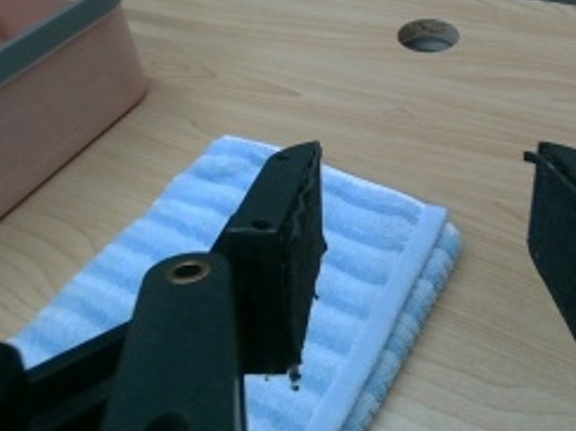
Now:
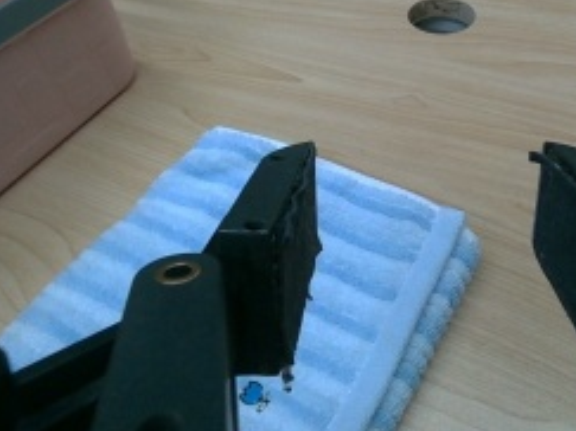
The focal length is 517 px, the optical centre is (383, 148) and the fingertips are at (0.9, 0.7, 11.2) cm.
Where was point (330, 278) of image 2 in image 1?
[329, 266]
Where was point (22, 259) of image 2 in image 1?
[48, 254]
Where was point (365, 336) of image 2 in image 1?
[359, 315]
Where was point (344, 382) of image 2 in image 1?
[341, 353]
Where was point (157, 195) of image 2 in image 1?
[171, 196]
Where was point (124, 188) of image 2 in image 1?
[139, 191]
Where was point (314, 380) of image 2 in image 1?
[315, 352]
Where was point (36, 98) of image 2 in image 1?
[61, 110]
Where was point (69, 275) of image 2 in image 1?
[96, 265]
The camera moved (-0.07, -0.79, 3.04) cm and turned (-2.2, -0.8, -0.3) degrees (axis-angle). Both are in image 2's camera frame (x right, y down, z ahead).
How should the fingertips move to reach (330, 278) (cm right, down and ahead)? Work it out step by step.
Match in image 1: (329, 266)
Lens distortion: small
With the camera's turn undone = (329, 266) rotated by (2.2, 0.8, 0.3) degrees = (336, 245)
Disparity in y = 245 - 278 = -33 px
Pixels from centre = 245 - 148 = 97 px
Depth = (focal length * move down - pixels from centre * move ahead) / disparity = (517 * (-0.79) - 97 * 3.04) / (-33) = (-408.43 - 294.88) / (-33) = -703.31 / (-33) = 21.3 cm
Right of the camera = (x - centre x) * depth / focal length = (330 - 383) * 21.3 / 517 = -2.2 cm
Down from the camera = (y - centre y) * depth / focal length = (278 - 148) * 21.3 / 517 = 5.4 cm
From the fingertips = (right, down, depth) - fingertips = (-2.2, 5.4, 21.3) - (0.9, 0.7, 11.2) = (-3.1, 4.7, 10.1) cm
Would the fingertips close on that exact spot? no
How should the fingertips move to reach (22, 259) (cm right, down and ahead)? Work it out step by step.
Match in image 1: (48, 254)
Lens distortion: small
With the camera's turn undone = (48, 254) rotated by (2.2, 0.8, 0.3) degrees = (60, 231)
Disparity in x = 60 - 22 = 38 px
Pixels from centre = 60 - 383 = -323 px
Depth = (focal length * move right - pixels from centre * move ahead) / disparity = (517 * (-0.07) - (-323) * 3.04) / 38 = (-36.19 - (-981.92)) / 38 = 945.73 / 38 = 24.9 cm
Right of the camera: about -17.6 cm
Down from the camera: about 5.4 cm
From the fingertips = (right, down, depth) - fingertips = (-17.6, 5.4, 24.9) - (0.9, 0.7, 11.2) = (-18.5, 4.7, 13.7) cm
Would the fingertips close on that exact spot? no
